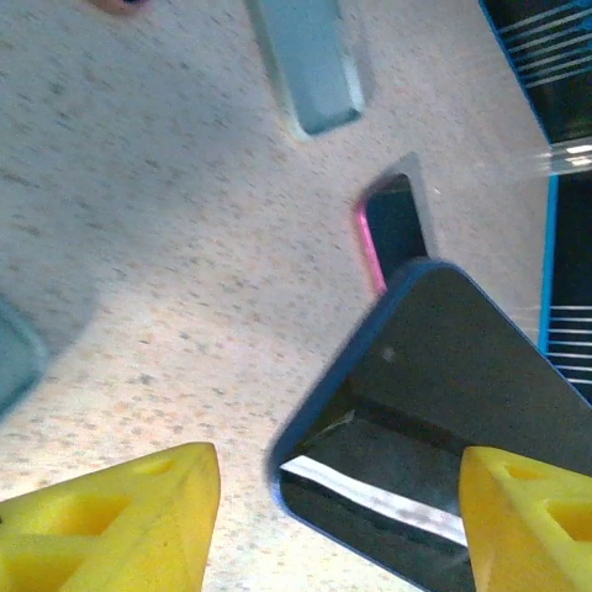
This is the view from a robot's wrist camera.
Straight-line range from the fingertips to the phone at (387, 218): 11 inches.
